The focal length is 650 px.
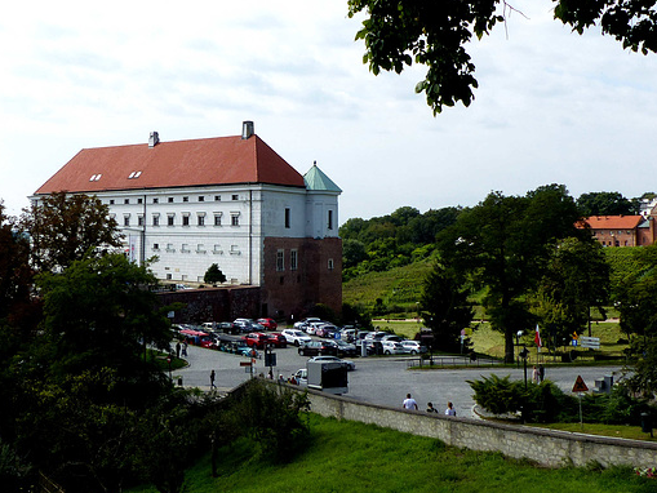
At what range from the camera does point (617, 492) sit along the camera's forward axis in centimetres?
1309

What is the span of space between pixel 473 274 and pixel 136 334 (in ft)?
78.7

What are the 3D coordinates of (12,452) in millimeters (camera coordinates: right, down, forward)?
(-10167, 6621, 21377)

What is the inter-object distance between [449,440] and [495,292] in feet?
78.7

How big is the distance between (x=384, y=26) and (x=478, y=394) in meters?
18.3

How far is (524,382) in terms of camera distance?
24.9 m

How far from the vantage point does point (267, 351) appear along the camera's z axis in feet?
106

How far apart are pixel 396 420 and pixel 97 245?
25.2 m

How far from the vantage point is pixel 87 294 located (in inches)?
970

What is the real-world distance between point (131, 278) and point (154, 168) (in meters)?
46.9

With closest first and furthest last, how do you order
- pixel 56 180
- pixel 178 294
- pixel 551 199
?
pixel 551 199, pixel 178 294, pixel 56 180

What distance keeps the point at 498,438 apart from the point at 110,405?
12.8 m

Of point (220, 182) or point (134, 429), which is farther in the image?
point (220, 182)

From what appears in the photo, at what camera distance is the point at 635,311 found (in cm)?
3680

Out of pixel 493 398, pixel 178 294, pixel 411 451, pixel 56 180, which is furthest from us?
pixel 56 180

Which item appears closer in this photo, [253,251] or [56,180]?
[253,251]

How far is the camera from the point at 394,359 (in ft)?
141

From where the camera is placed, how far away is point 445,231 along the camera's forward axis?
42702 millimetres

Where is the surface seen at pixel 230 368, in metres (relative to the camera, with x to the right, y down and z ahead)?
(-5.80, 7.22, 38.70)

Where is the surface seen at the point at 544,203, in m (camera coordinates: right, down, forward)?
(13.82, -2.77, 40.79)

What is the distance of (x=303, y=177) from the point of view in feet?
219

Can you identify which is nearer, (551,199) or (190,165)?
(551,199)

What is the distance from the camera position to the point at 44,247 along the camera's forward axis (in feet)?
129
